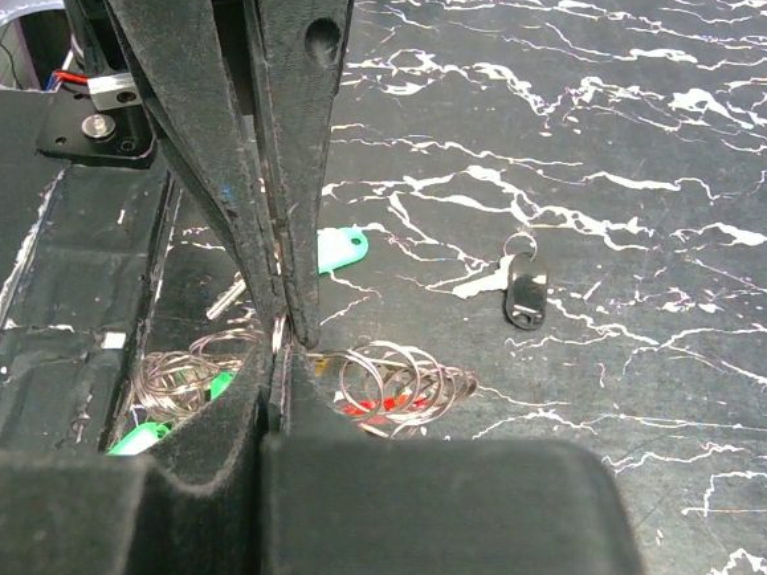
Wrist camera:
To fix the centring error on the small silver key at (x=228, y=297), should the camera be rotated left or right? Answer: left
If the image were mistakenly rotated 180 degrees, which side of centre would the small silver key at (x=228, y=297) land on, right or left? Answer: right
